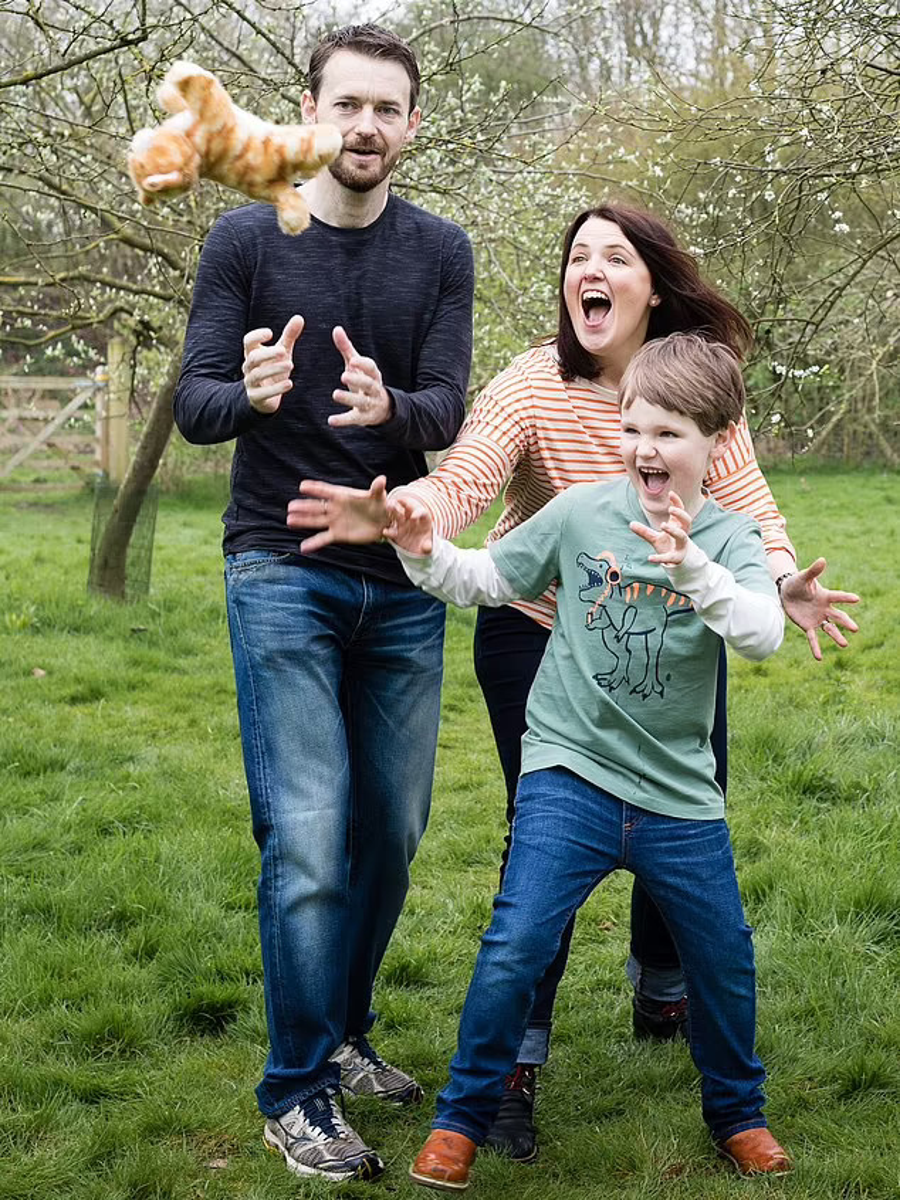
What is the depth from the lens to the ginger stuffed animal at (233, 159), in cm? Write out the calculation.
Edges: (131, 142), (309, 225)
Actual span parallel to the image plane: about 29.9 cm
Span in pixels = sqrt((309 - 131)^2 + (225 - 142)^2) = 196 px
Focal length: about 1370 px
Distance from the camera = focal length * actual span / span in pixels = 1370 * 29.9 / 196 = 209.0 cm
